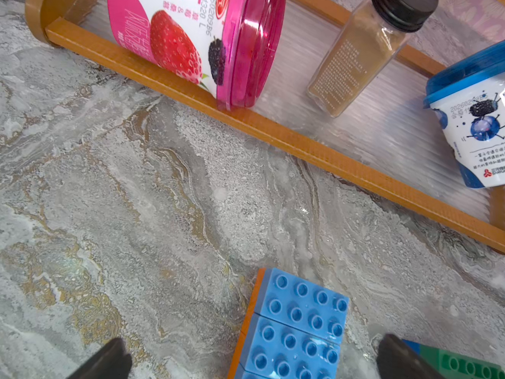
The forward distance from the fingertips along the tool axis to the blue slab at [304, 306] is 7.0 cm.
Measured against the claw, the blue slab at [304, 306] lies right.
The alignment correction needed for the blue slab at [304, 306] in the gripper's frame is 3.5 cm to the right and 5.7 cm down.
